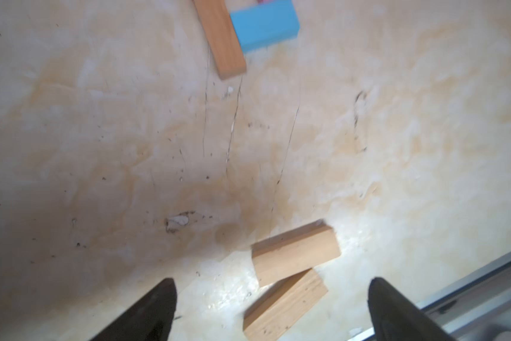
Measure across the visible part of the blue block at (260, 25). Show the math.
Physical size ≈ 5.7 cm
Edges: (236, 33), (296, 15)
Apparent size = √((296 - 236)² + (33 - 15)²) = 63 px
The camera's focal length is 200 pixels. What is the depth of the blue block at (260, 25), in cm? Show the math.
Distance from the camera = focal length × physical size / apparent size = 200 × 5.7 / 63 = 18.1 cm
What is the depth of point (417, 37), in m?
0.210
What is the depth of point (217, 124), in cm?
18.3
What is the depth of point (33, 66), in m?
0.167
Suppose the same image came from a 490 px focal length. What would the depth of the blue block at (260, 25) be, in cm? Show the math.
Distance from the camera = focal length × physical size / apparent size = 490 × 5.7 / 63 = 44.3 cm
